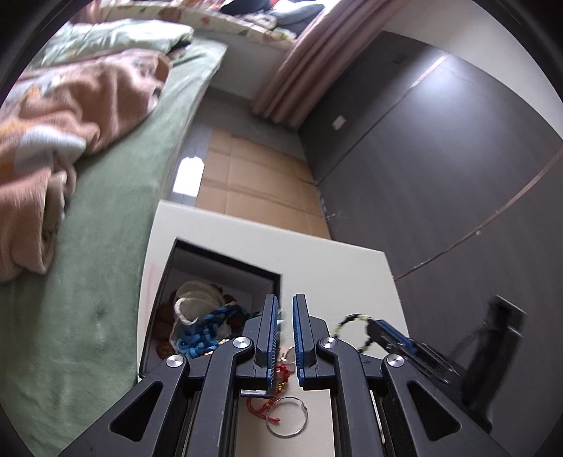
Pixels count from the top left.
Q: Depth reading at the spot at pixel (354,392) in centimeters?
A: 5.2
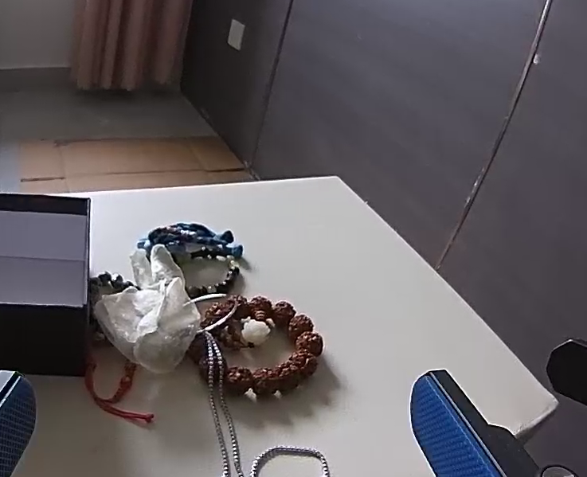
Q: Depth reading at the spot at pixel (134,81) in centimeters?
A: 169.5
